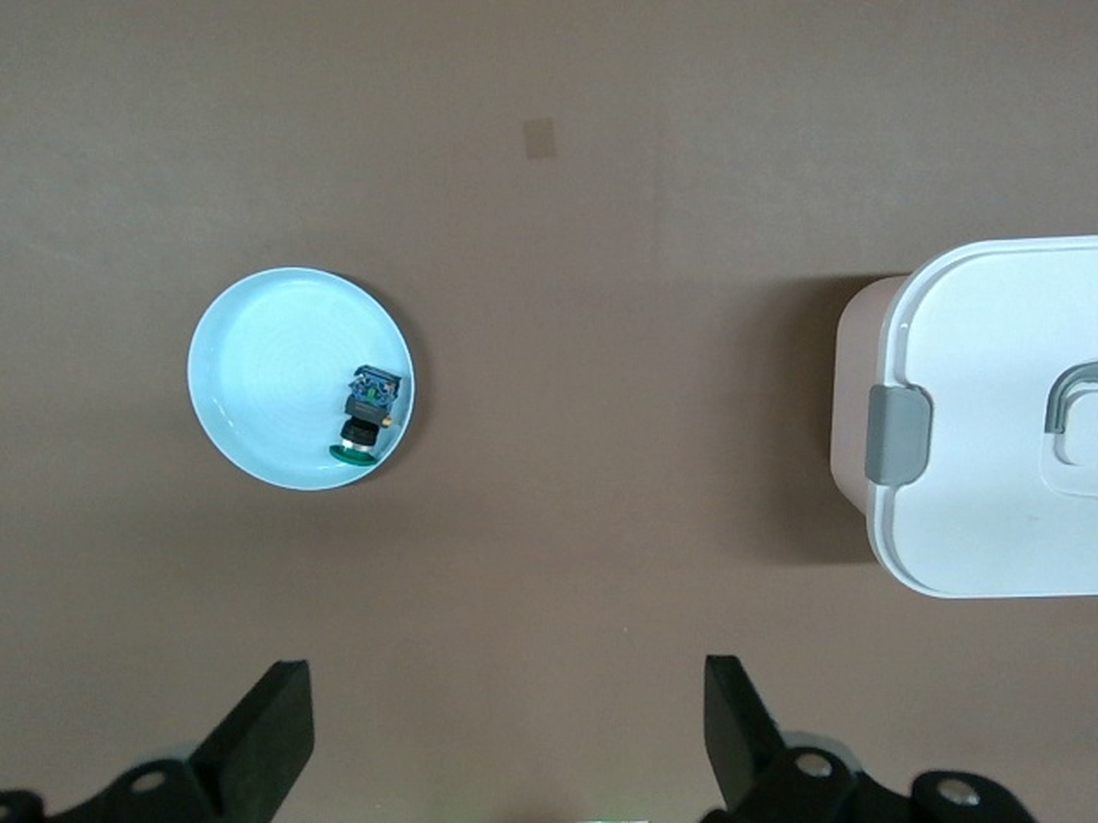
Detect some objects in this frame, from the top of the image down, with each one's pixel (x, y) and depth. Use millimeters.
light blue plate: [273, 359]; 554 mm
small toy figure: [371, 400]; 534 mm
white plastic storage box: [965, 431]; 411 mm

